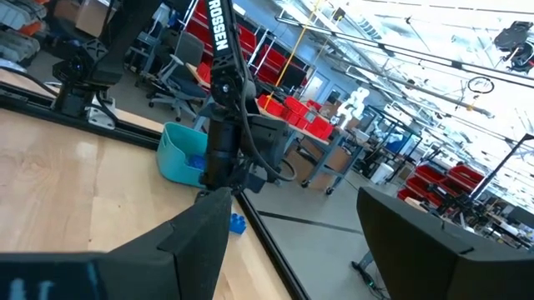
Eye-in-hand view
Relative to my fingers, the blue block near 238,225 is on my left.
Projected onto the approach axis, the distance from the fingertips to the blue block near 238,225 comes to 34cm.
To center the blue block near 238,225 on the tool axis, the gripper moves 7cm left and 25cm down.
